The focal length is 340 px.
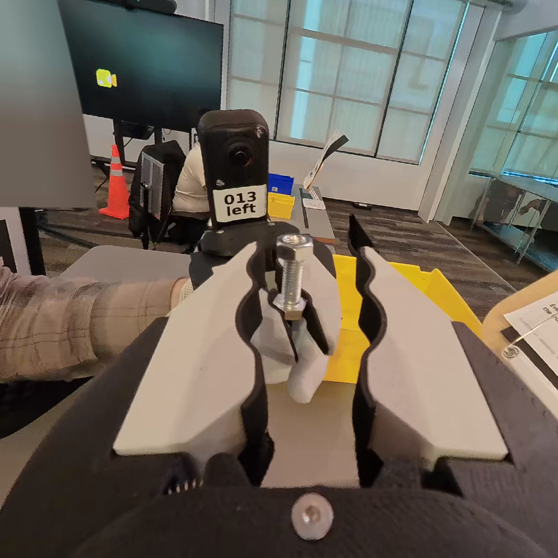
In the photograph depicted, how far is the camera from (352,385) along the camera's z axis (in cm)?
46.1

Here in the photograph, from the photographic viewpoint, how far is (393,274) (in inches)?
4.32

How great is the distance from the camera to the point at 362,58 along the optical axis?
14.938ft

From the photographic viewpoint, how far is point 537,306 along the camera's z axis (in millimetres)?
296

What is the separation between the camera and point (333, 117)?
492.5 cm

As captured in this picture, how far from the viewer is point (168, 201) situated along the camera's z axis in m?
2.101

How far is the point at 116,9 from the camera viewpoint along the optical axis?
315.4 centimetres

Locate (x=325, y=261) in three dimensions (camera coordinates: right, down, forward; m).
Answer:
(0.032, -0.011, 0.219)

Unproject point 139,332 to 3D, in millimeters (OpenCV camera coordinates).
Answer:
(-129, 51, 337)

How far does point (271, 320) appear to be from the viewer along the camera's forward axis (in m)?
0.166

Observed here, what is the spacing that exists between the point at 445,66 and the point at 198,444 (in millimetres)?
5851

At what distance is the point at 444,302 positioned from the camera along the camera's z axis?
53.0 cm

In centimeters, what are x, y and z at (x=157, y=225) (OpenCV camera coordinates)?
(-72.3, -32.3, 217.6)
